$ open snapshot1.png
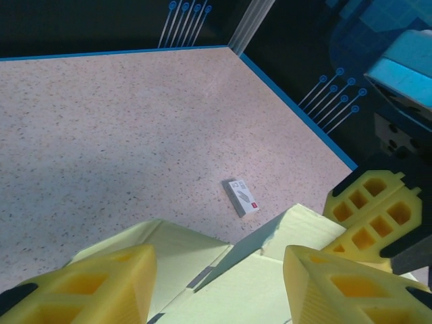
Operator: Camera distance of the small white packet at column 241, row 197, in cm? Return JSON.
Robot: {"answer_cm": 39.2}
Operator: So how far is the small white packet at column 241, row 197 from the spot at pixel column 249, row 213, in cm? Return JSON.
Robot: {"answer_cm": 2.6}
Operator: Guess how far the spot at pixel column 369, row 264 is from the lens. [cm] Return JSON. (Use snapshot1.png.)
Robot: {"answer_cm": 13.8}
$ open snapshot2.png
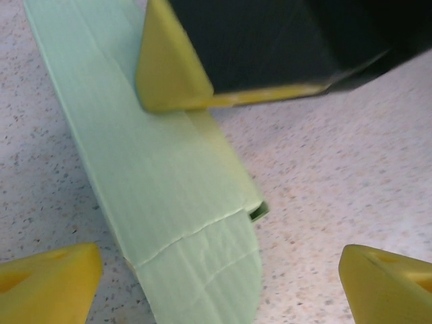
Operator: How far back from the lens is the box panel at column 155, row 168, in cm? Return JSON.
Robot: {"answer_cm": 8.7}
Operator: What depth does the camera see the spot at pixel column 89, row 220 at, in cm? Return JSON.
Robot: {"answer_cm": 17.7}
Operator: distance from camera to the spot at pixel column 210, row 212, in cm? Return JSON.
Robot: {"answer_cm": 8.2}
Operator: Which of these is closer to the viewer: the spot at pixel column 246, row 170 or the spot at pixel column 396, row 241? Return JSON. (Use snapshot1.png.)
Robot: {"answer": "spot at pixel column 396, row 241"}
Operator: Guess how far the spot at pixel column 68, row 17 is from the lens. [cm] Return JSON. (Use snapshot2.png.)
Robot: {"answer_cm": 12.0}
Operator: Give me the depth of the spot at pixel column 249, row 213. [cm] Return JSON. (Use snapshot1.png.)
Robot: {"answer_cm": 38.1}
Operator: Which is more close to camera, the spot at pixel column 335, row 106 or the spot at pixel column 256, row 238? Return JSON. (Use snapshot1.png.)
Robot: {"answer": "spot at pixel column 256, row 238"}
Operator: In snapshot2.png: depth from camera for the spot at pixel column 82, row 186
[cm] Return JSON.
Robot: {"answer_cm": 18.9}
